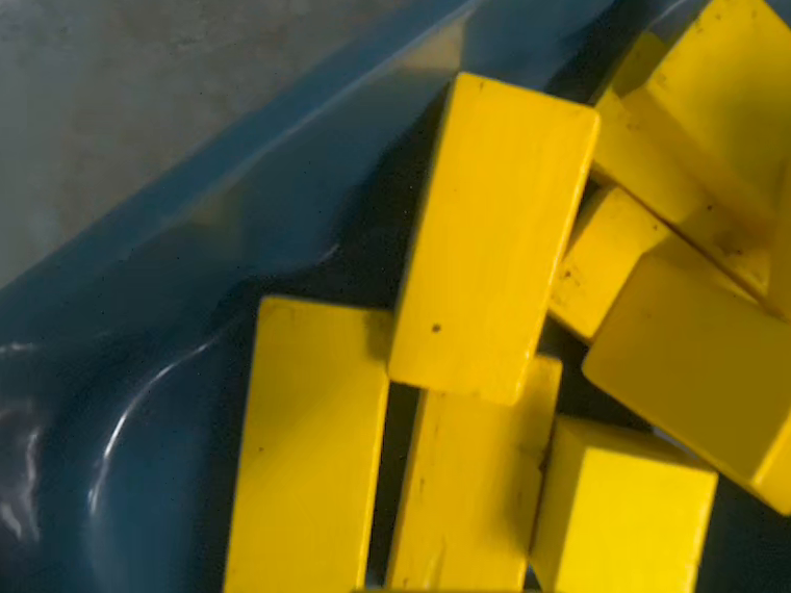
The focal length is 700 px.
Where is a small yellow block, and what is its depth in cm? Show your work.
Pixel: (477, 444)
Edges: (408, 461), (540, 485)
Apparent size = sqrt((540 - 408)**2 + (485 - 461)**2) = 134 px
True size ~ 2.9 cm
Depth = focal length * true size / apparent size = 700 * 2.9 / 134 = 15.1 cm
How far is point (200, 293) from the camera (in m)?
0.14
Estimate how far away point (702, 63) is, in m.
0.14
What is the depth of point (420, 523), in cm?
15.0
